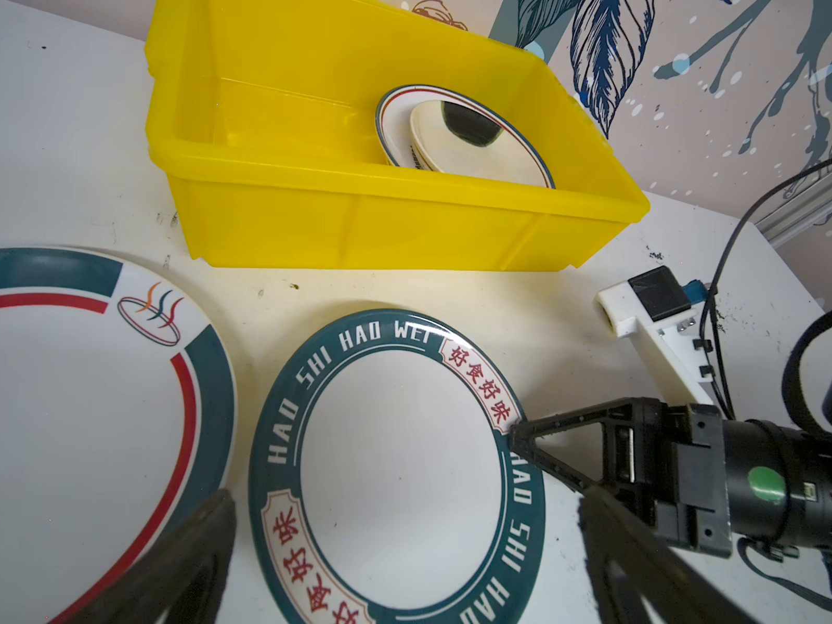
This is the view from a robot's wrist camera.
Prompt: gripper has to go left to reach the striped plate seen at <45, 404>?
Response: Yes.

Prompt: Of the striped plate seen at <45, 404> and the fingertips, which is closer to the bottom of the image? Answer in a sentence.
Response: The fingertips are nearer the bottom of the image than the striped plate seen at <45, 404>.

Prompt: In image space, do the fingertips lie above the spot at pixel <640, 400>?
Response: No.

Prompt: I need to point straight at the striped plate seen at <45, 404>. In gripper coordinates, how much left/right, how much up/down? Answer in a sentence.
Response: It's 175 millimeters left and 30 millimeters down.

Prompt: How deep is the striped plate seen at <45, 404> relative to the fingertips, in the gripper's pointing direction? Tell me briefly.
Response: The striped plate seen at <45, 404>: 74 millimeters.

